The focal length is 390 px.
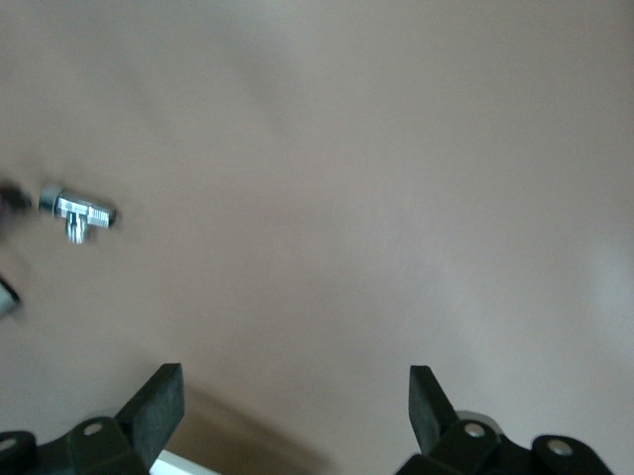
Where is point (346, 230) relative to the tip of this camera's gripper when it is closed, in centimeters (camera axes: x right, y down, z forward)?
(3.5, -7.3, 19.8)

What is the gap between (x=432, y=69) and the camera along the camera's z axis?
316 mm

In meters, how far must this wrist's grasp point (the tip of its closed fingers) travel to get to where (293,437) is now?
0.33

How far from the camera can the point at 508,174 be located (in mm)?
347

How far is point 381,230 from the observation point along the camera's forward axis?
1.190 ft

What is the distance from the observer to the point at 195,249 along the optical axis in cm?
36.6

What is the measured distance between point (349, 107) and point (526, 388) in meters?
0.37

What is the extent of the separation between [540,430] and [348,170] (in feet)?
1.28

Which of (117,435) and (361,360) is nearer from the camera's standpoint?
(117,435)

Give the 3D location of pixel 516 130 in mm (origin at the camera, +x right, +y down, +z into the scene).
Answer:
(172, -98, 334)

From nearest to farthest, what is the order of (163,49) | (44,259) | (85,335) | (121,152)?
(163,49) < (121,152) < (44,259) < (85,335)

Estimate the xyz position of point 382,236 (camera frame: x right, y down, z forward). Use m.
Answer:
(0.059, -0.005, 0.365)

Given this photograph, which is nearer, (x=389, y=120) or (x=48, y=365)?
(x=389, y=120)

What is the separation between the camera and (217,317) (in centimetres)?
39.1

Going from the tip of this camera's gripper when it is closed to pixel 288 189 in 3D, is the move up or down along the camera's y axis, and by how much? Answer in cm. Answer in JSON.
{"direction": "up", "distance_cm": 11.0}

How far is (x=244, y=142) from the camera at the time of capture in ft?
1.09

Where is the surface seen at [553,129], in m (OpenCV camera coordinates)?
(0.205, -0.099, 0.334)

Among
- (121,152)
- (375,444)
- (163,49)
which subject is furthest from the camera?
(375,444)

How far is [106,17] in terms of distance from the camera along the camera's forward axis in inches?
11.74

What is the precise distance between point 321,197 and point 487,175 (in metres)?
0.15

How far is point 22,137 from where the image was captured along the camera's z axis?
1.075ft

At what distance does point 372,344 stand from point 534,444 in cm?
31.4

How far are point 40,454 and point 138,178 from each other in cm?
28.1

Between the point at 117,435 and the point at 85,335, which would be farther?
the point at 85,335

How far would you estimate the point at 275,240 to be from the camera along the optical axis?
0.36 meters

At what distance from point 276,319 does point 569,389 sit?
0.34 meters

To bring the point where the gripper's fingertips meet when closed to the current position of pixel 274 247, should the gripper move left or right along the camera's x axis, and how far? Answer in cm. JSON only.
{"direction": "left", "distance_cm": 3.3}
